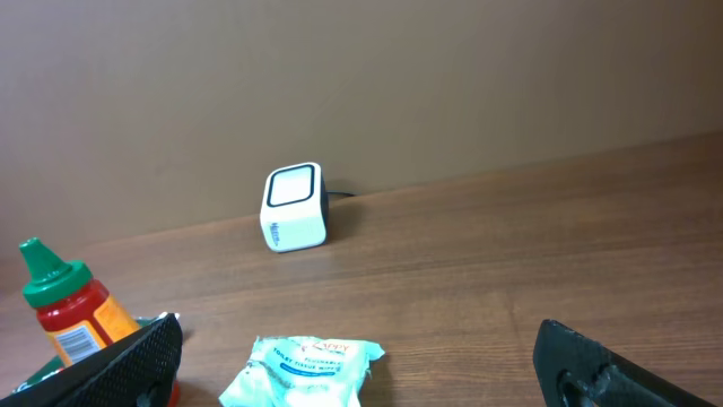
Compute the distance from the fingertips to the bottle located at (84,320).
26.7 cm
